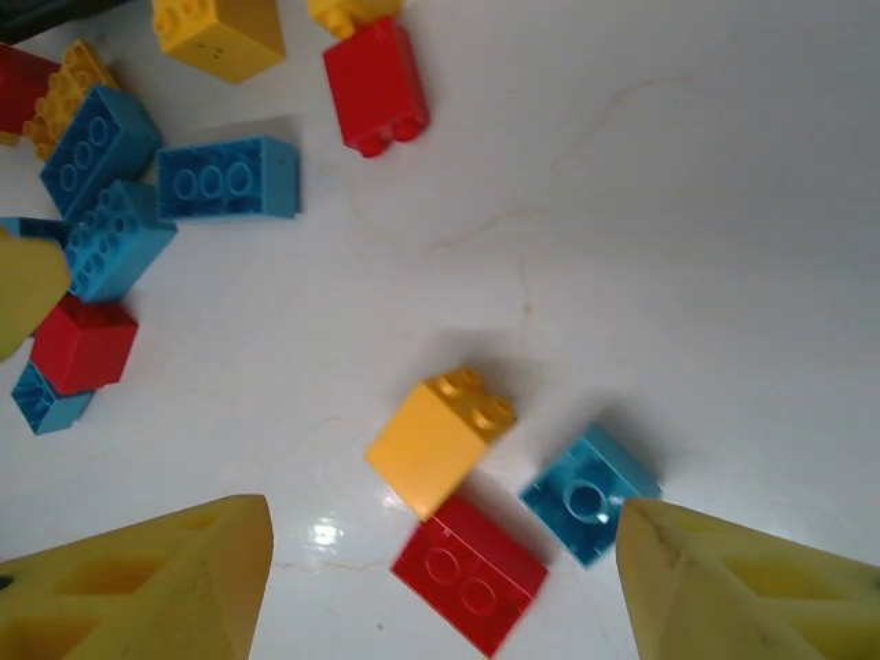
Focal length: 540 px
Query: Copying the photo's arrangement of the orange-yellow brick at <437, 440> and the small blue brick at <590, 492> onto a shelf, which side would the orange-yellow brick at <437, 440> occupy, right or left?
Result: left
Query: From the camera's view, the small blue brick at <590, 492> is not on which side of the orange-yellow brick at <437, 440>: right or left?
Result: left
